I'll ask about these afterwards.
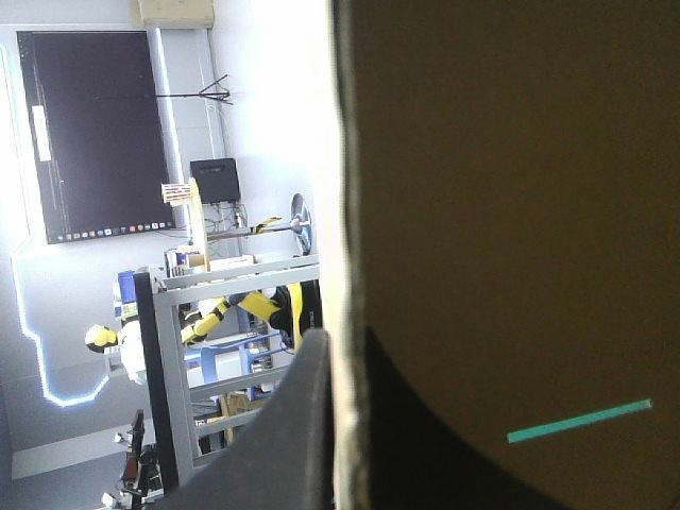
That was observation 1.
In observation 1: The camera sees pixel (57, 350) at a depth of 5.49 m.
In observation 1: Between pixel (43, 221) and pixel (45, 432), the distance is 2.17 m.
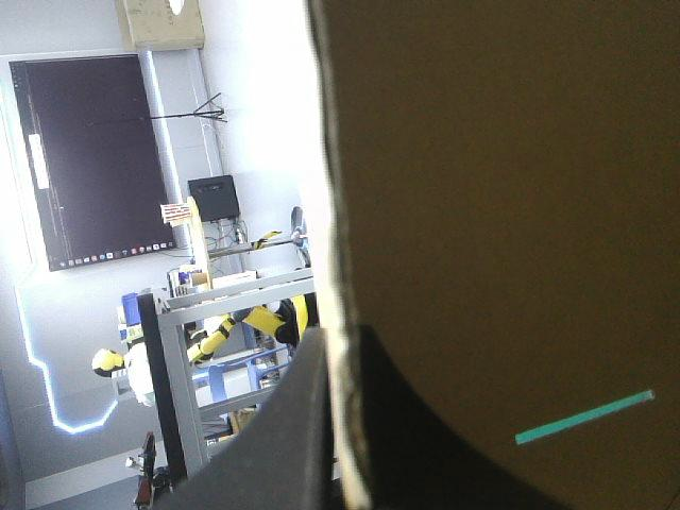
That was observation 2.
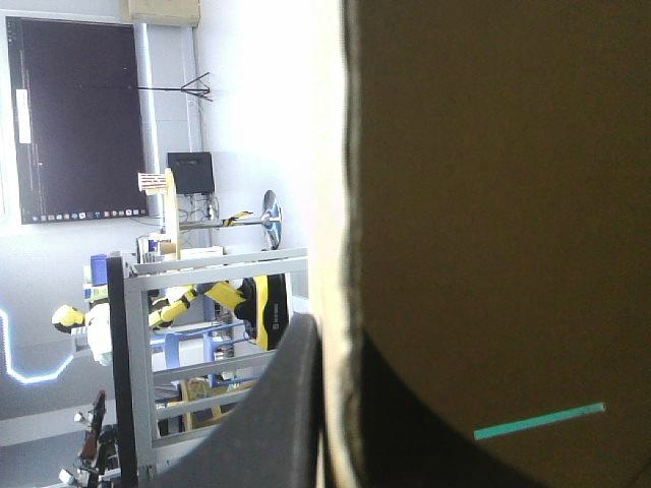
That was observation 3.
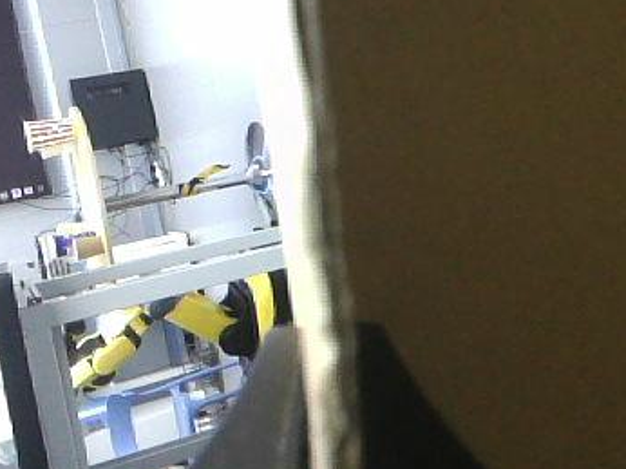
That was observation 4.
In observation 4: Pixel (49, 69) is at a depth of 6.04 m.
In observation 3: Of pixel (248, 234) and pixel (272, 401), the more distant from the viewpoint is pixel (248, 234).
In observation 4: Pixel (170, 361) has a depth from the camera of 6.19 m.
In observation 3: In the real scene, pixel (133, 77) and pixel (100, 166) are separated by 1.11 m, point to point.
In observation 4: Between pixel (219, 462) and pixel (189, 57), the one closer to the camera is pixel (219, 462).
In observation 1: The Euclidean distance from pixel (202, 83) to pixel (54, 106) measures 1.59 m.
